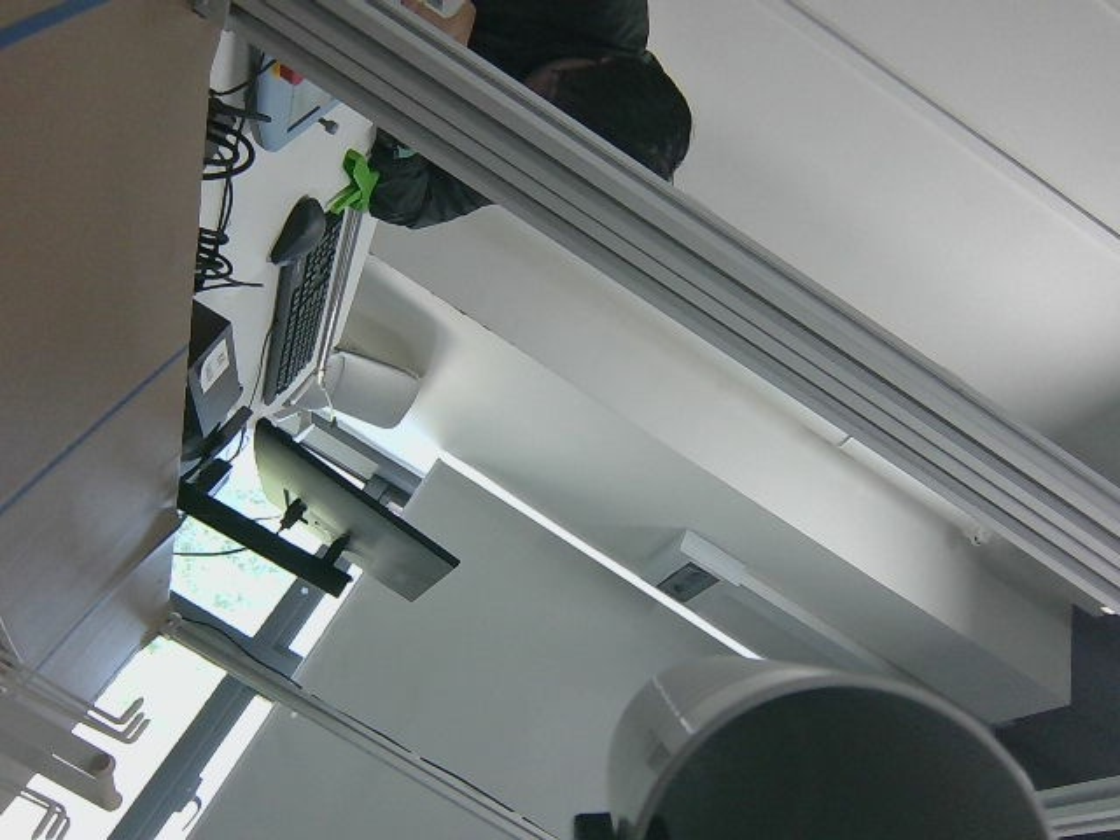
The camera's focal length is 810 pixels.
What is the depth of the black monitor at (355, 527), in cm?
115.2
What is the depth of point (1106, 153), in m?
2.071
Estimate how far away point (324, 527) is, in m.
1.262
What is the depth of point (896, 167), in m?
2.303
